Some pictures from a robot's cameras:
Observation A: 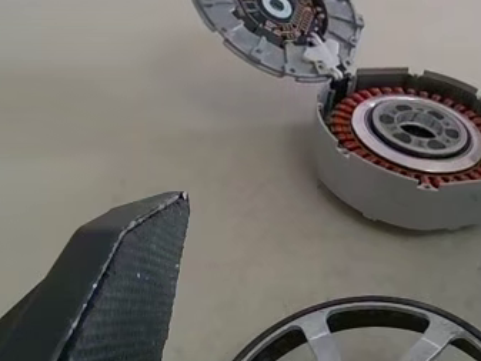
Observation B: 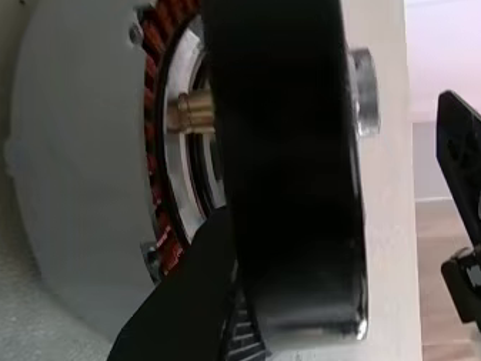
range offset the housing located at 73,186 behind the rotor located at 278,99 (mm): 32
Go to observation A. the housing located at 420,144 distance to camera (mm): 231
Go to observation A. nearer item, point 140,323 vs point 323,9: point 140,323
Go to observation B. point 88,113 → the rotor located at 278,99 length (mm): 42
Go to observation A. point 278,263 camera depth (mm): 208
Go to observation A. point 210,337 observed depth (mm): 181
